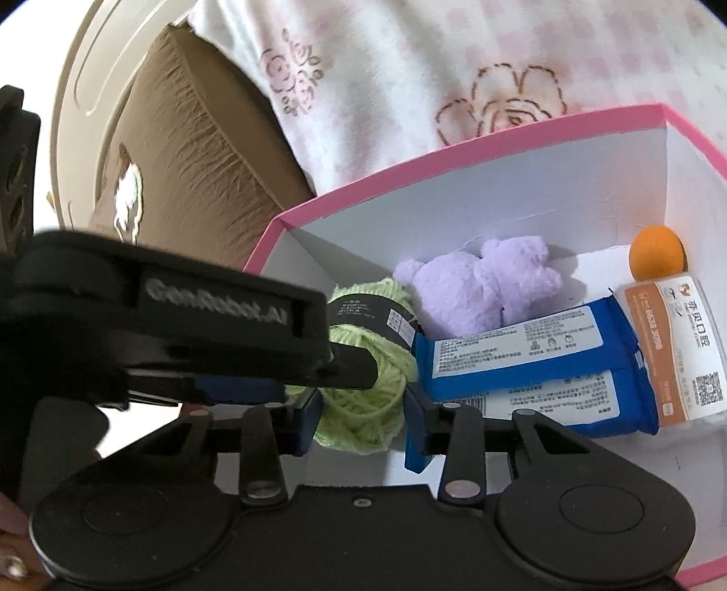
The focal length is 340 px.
<question>Calculate the distance from pixel x=580, y=382 to pixel x=189, y=198. Use m.</question>
<answer>My estimate is 0.352 metres.</answer>
<question>Pixel x=283, y=289 and pixel x=330, y=140: distance? Use m.</question>
<answer>Roughly 0.206 metres.</answer>
<question>depth of pixel x=189, y=198 relative to pixel x=283, y=289, how much more
Use m.</question>
<answer>Pixel x=189, y=198 is farther by 0.215 metres.</answer>
<question>Pixel x=580, y=382 and pixel x=139, y=238: which of them is farther from the lens?</question>
<answer>Pixel x=139, y=238, I'd say.</answer>
